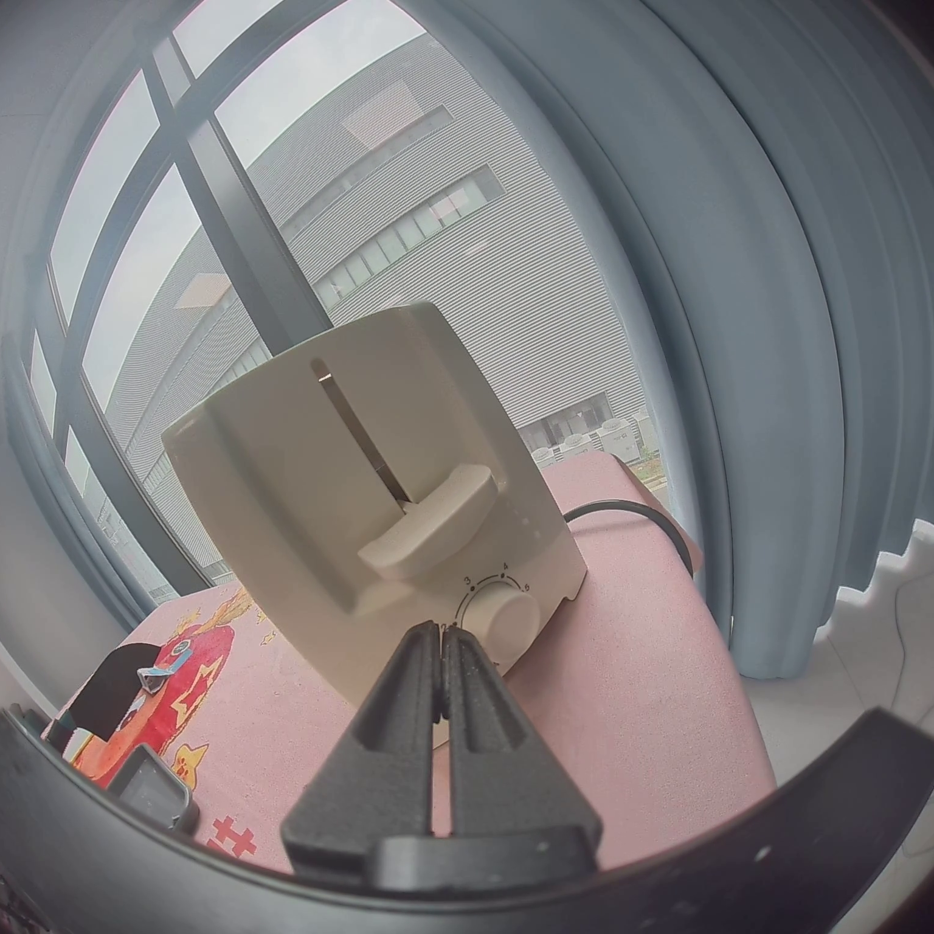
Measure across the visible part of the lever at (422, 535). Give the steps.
Real size ≈ 4.7 cm
Opposite edges: (375, 571), (494, 481)
Size in pixels = √((494 − 375)² + (571 − 481)²) = 149 px
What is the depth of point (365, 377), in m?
0.101
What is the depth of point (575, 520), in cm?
20.1
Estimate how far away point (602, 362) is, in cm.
56.5
